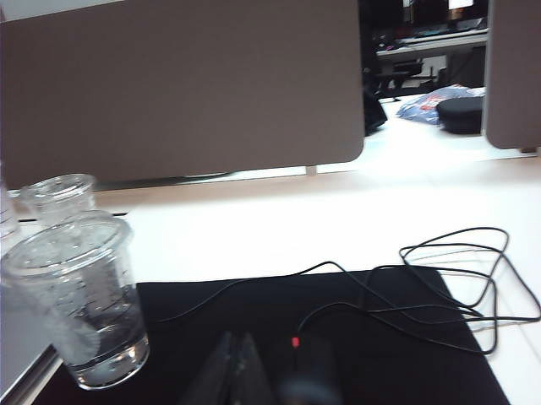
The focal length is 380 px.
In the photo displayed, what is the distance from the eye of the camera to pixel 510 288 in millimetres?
365

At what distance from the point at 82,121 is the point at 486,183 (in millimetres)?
723

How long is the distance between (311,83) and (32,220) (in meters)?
0.57

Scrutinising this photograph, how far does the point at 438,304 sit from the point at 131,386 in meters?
0.28

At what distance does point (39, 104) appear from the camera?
2.431ft

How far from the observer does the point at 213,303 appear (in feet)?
1.32

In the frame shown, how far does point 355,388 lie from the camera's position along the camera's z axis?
28.4cm

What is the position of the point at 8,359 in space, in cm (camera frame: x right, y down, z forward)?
(-23.8, 14.1, 34.2)

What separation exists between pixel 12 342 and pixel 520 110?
75.1 cm

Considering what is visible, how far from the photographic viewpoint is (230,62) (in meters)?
0.66

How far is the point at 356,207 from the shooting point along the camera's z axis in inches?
22.66

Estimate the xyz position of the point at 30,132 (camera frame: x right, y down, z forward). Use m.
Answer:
(-0.489, -0.137, 0.772)

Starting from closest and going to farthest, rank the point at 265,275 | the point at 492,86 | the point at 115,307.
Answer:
1. the point at 115,307
2. the point at 265,275
3. the point at 492,86

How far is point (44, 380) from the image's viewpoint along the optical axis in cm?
33.4

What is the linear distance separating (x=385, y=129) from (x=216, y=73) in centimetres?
48.3

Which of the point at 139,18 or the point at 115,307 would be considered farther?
the point at 139,18

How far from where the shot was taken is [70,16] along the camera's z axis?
659 mm

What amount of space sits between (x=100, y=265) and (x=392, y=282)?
10.85 inches

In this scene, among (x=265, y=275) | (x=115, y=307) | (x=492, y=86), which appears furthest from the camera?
(x=492, y=86)

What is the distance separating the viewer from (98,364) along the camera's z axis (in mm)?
304

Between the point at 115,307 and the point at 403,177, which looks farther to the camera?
the point at 403,177

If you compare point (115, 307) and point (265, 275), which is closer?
point (115, 307)

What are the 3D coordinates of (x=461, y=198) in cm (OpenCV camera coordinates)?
(26.8, -0.4, 55.4)
